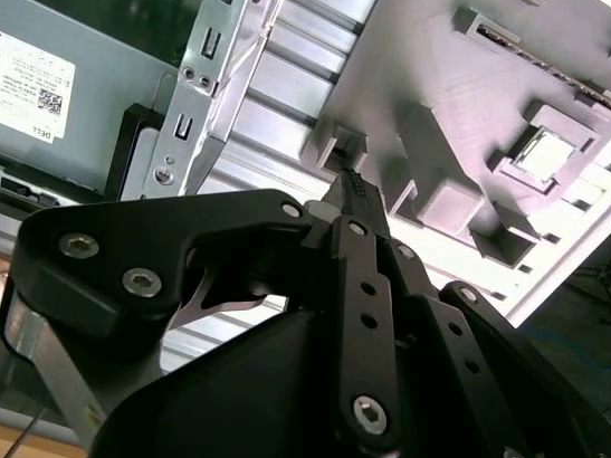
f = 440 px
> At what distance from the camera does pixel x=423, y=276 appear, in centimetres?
About 12.4 cm.
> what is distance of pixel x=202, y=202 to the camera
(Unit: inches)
About 4.1 in.
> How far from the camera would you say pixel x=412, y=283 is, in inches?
About 4.6 in.
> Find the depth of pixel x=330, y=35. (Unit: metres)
About 0.327 m.
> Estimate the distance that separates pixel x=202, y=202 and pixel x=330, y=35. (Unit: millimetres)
About 265 mm.
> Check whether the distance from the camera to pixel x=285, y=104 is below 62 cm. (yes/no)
Yes.
